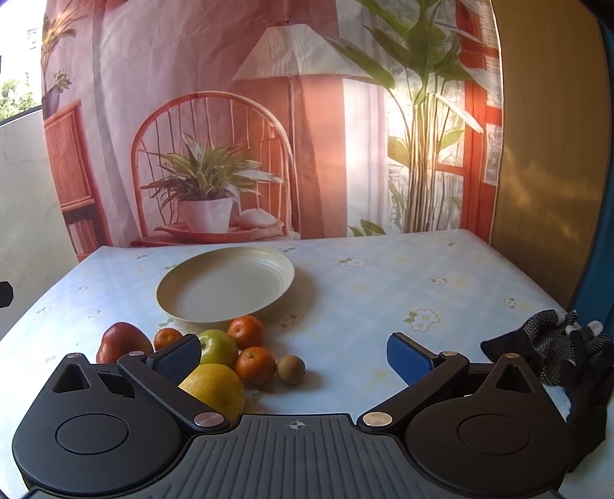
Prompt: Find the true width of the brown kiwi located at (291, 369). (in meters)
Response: 0.026 meters

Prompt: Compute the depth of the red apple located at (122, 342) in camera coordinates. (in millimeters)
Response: 229 millimeters

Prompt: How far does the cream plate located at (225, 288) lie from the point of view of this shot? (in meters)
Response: 0.402 meters

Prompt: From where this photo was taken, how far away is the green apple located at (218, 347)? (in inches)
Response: 9.8 inches

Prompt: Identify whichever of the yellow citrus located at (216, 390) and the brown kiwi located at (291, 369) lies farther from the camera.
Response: The brown kiwi

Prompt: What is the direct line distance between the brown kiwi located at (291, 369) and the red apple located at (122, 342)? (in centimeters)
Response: 16.1 centimeters

